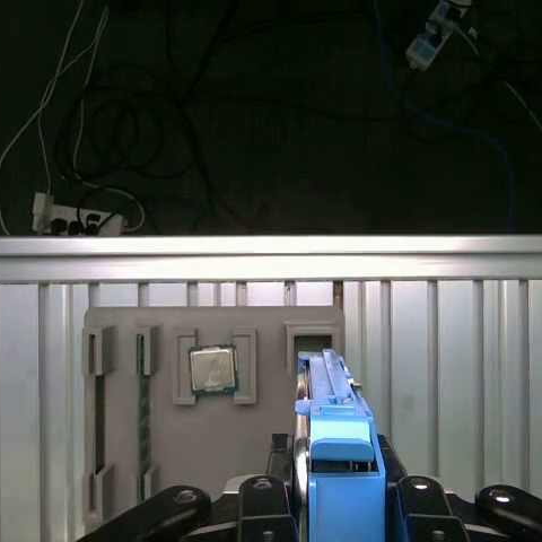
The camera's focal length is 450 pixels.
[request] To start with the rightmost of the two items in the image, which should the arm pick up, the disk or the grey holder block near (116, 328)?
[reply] the disk
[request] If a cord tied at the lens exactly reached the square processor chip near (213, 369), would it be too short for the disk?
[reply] no
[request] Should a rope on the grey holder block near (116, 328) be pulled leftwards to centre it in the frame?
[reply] no
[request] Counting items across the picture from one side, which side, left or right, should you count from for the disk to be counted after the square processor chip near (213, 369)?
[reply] left
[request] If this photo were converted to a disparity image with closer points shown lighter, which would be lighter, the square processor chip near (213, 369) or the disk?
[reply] the disk
